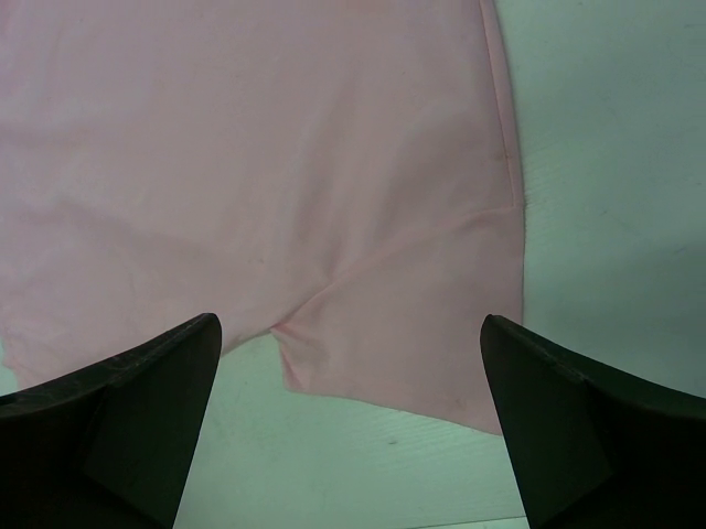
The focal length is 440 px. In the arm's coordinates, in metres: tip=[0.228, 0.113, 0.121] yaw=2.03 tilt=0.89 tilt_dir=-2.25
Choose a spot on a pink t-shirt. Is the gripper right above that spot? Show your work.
Pink t-shirt: pixel (295, 170)
Going straight down, the gripper lands at: (439, 279)
Error right in the picture ≈ -0.101 m
Error up in the picture ≈ 0.068 m
Picture right, in the arm's axes = (cos(yaw), sin(yaw)) = (cos(2.03), sin(2.03)) = (-0.443, 0.896)
Picture up, in the arm's axes = (-sin(yaw), cos(yaw)) = (-0.896, -0.443)
Move = error right * picture right + error up * picture up = -0.101 * (-0.443, 0.896) + 0.068 * (-0.896, -0.443) = (-0.016, -0.121) m
New position = tip + move = (0.228, 0.113) + (-0.016, -0.121) = (0.212, -0.008) m
Length of the move = sqrt((-0.016)^2 + (-0.121)^2) = 0.122 m
Lined up (within 0.02 m)? 0.122 >= 0.02, so no
